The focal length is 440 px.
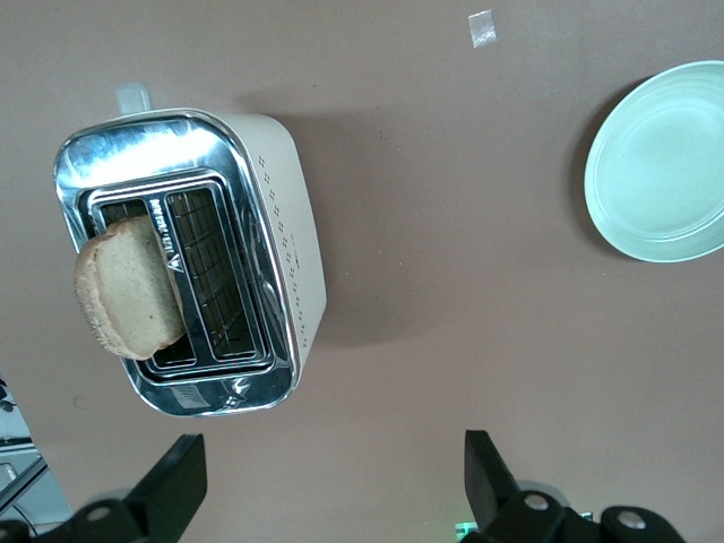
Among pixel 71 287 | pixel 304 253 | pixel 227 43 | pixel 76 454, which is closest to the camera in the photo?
pixel 304 253

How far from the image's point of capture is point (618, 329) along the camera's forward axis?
53.1 cm

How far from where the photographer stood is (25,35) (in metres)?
0.457

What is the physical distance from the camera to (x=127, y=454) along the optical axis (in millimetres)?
639

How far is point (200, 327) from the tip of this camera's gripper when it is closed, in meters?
0.224

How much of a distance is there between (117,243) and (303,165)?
0.744 feet

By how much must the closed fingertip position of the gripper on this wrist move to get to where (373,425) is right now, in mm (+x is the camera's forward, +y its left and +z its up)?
(434, -22, -142)

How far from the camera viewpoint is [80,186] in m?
0.318

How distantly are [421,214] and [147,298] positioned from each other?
0.295 meters

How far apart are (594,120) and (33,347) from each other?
74.6cm

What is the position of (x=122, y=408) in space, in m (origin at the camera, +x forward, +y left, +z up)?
(0.611, 0.341, -0.187)

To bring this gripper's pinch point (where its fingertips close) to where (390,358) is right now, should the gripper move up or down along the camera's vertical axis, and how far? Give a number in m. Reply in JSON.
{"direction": "down", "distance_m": 0.042}

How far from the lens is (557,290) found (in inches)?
20.42

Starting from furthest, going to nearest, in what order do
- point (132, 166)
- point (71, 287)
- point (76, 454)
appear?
point (76, 454) > point (71, 287) > point (132, 166)

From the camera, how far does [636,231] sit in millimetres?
481

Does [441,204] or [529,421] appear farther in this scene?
[529,421]

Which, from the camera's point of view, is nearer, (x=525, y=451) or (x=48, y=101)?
(x=48, y=101)

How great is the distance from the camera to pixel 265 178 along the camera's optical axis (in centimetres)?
33.8

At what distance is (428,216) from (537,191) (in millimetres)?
123

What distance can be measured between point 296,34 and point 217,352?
0.324m

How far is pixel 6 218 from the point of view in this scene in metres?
0.525

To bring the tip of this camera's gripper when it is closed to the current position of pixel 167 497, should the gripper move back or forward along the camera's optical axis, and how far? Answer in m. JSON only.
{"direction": "back", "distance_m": 0.043}

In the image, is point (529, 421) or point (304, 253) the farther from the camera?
point (529, 421)

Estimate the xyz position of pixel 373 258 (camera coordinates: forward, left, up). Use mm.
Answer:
(518, -10, 21)

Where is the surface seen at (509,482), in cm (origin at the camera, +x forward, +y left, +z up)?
(11.6, -3.8, -5.5)

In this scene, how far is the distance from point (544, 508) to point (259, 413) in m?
0.551

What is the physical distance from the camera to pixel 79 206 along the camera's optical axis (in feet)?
1.064
